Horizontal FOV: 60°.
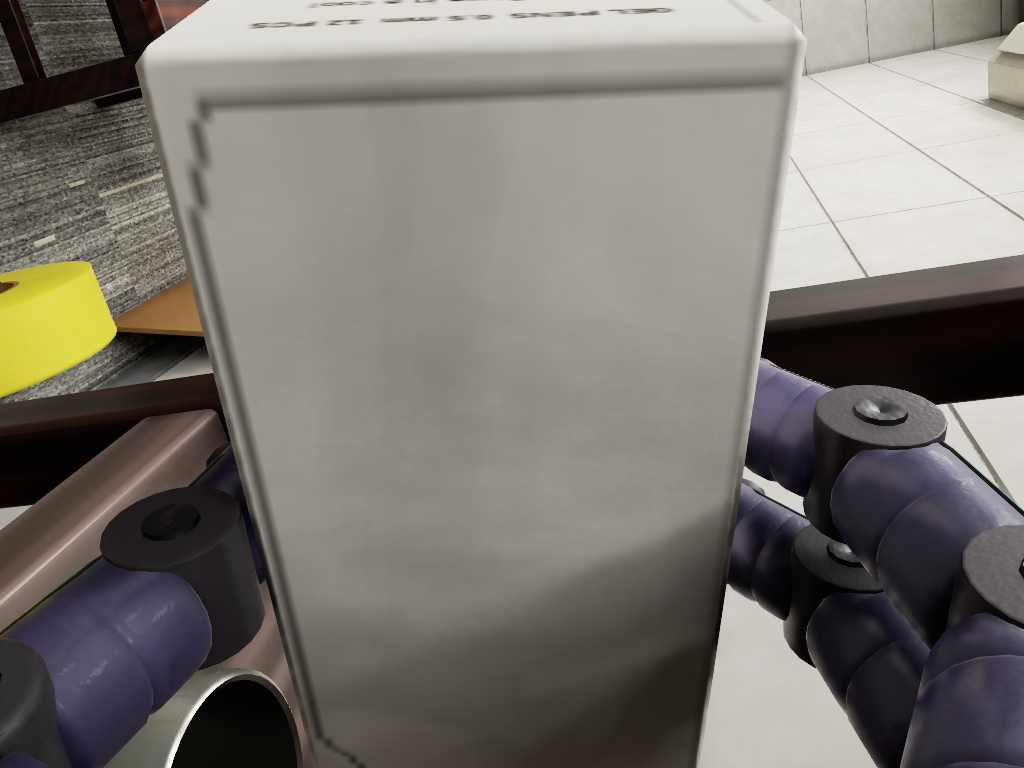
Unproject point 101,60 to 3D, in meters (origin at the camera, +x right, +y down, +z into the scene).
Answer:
(-0.912, -0.719, 1.959)

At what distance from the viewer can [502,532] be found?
0.080 m

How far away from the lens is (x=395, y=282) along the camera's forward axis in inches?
2.60

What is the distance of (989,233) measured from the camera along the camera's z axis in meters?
1.553

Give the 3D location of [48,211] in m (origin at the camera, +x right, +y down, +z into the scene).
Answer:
(-0.918, -0.342, 1.745)

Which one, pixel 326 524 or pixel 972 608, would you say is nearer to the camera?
pixel 972 608

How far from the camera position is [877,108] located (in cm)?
305.2

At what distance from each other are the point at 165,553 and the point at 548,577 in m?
0.034

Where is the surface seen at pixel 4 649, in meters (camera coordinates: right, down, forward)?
(-0.037, 0.019, 0.065)

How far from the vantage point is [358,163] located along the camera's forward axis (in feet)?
0.200

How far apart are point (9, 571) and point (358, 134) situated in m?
0.302

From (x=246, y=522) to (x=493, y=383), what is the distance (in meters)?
0.029

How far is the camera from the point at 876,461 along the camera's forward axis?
0.070 metres

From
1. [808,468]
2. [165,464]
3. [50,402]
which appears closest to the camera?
[808,468]

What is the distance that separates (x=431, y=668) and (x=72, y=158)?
79.64 inches

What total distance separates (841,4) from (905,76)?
0.864 meters

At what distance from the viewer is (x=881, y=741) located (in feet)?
0.227

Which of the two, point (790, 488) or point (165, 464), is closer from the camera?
point (790, 488)

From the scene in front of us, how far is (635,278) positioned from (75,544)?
0.312 metres

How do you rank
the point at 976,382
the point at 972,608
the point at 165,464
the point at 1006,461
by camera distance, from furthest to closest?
the point at 1006,461 > the point at 165,464 > the point at 976,382 > the point at 972,608

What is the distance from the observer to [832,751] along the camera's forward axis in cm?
60.5

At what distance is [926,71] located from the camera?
365.2 cm

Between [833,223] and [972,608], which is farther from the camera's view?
[833,223]
